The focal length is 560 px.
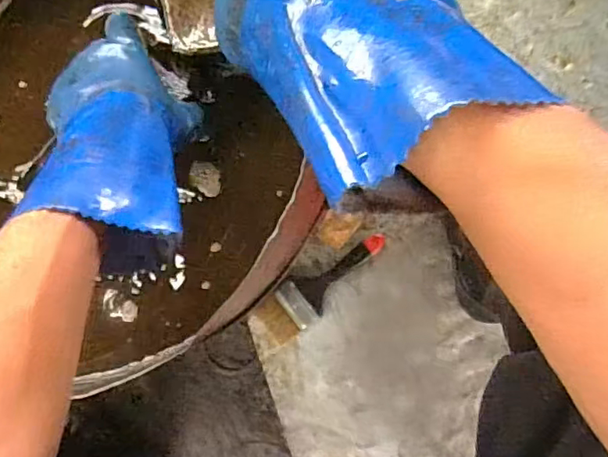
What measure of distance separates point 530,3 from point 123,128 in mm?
641

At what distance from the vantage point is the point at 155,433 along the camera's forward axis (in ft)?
2.59

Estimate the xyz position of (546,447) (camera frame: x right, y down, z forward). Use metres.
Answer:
(0.128, 0.115, 0.295)

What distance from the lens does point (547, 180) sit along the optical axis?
18.8 centimetres

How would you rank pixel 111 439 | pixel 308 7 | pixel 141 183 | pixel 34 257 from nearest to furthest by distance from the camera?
pixel 308 7, pixel 34 257, pixel 141 183, pixel 111 439

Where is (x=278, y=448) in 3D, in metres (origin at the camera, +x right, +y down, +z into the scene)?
(-0.037, 0.316, 0.808)

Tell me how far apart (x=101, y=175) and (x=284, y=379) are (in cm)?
52.2

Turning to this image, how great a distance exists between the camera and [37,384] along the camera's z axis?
11.39 inches

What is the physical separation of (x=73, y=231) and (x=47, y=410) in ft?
0.34

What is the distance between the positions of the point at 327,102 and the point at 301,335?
622 millimetres

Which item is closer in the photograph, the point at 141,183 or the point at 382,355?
the point at 141,183

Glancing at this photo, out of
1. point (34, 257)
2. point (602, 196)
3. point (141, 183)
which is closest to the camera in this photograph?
point (602, 196)

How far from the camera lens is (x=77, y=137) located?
38.0cm

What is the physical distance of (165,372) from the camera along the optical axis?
810 millimetres

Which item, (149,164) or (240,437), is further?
(240,437)

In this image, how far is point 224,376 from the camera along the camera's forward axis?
2.687 feet

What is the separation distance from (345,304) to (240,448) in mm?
266

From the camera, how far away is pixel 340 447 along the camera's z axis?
79.6 centimetres

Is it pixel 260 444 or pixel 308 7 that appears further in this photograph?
pixel 260 444

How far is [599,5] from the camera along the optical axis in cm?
77.8

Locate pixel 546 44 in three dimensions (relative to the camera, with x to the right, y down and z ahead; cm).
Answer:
(33.9, -25.7, 78.3)

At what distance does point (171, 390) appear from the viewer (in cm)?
81.2

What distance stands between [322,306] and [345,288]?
0.04 m
